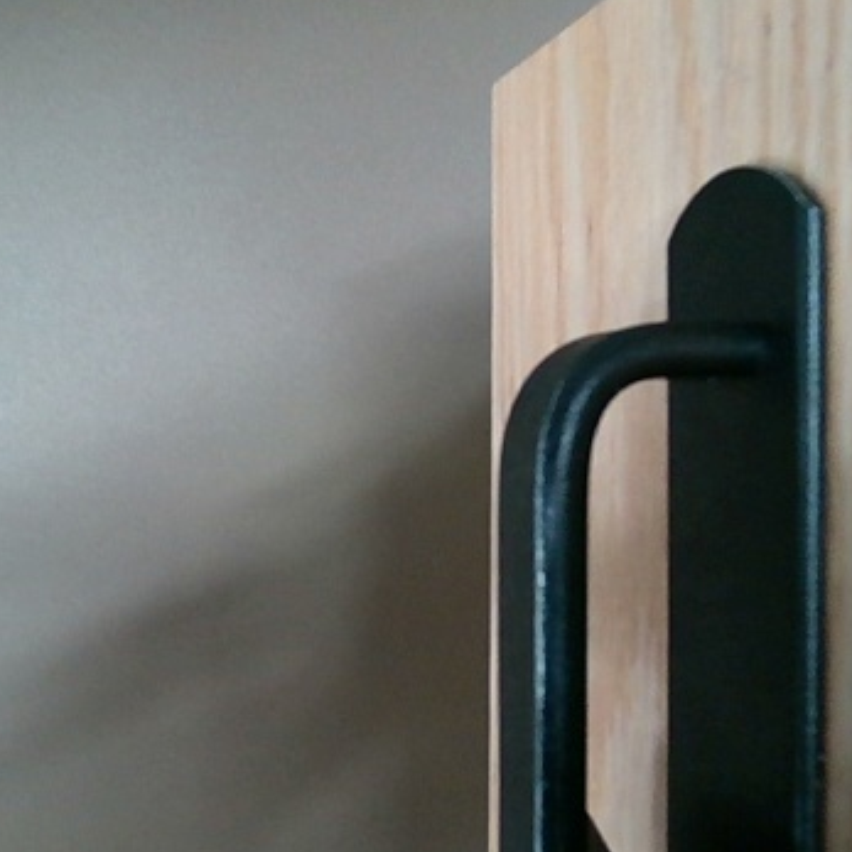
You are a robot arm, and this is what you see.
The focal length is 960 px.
| the handle bar seen at column 541, row 683 left-right offset (cm; count right as positive) | 4 |
| range to the handle bar seen at column 541, row 683 (cm) | 11 |
